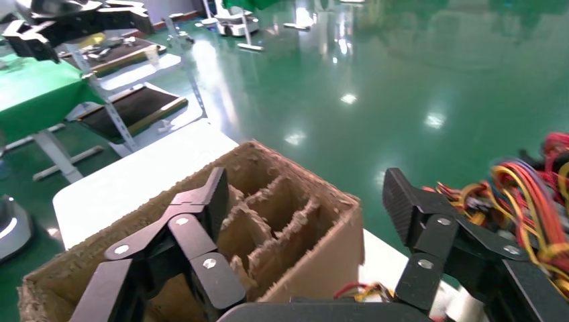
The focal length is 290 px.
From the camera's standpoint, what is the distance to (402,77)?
2912mm

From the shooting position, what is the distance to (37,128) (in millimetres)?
1257

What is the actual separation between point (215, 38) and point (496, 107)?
441.4 cm

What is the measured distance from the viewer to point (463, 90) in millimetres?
2539

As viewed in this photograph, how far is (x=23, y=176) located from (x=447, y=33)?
4770 mm

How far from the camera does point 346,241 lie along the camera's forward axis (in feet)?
1.328

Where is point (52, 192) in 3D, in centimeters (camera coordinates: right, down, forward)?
(-181.2, 22.2, 223.8)

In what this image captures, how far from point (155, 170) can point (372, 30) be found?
4.063 metres

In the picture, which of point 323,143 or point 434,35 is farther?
point 434,35

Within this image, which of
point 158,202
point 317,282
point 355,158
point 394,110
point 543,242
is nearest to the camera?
point 543,242

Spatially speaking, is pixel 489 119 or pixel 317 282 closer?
pixel 317 282

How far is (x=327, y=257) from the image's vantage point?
1.246 ft

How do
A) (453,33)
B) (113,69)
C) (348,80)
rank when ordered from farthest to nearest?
(453,33) → (348,80) → (113,69)

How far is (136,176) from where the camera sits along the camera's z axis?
3.342 ft

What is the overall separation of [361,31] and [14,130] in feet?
13.608

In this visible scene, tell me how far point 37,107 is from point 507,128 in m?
2.745

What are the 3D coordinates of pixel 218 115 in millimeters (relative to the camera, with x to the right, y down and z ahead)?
(-670, -476, 2877)

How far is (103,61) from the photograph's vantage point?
169.7 cm

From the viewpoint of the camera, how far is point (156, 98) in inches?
83.35

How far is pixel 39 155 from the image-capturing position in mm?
2740

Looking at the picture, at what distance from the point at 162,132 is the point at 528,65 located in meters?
3.256

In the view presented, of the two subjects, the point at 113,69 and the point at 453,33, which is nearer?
the point at 113,69

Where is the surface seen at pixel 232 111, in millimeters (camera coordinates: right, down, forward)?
(-535, -526, 2898)
